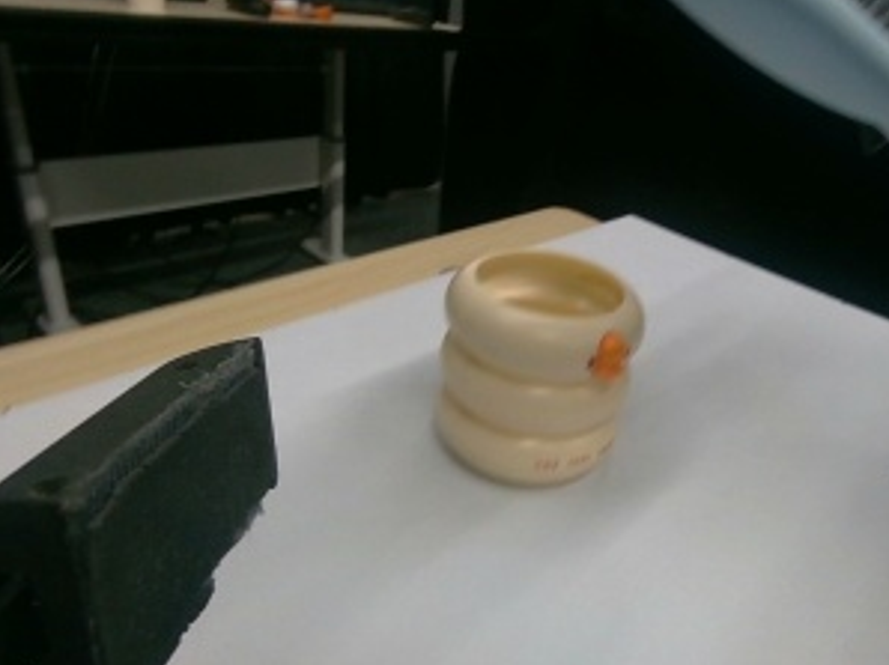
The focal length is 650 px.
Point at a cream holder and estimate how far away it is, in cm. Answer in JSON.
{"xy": [547, 317], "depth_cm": 29.7}
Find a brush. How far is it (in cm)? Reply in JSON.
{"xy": [848, 28], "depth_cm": 16.1}
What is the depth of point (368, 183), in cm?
242.1
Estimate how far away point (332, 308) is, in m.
0.470
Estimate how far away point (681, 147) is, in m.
1.383
